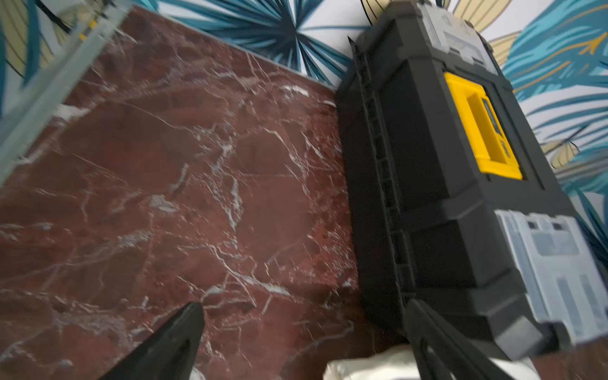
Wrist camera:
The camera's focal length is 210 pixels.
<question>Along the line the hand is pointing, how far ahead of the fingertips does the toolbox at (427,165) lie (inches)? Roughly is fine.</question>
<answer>5 in</answer>
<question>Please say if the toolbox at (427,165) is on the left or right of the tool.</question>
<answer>right</answer>
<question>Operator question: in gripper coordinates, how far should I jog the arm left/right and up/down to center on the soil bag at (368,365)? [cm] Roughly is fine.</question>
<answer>6 cm right / 13 cm down</answer>
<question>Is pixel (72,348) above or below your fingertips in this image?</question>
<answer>below</answer>
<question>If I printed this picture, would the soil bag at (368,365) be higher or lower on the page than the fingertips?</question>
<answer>lower</answer>
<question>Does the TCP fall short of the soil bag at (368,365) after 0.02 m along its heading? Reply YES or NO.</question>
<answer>YES</answer>
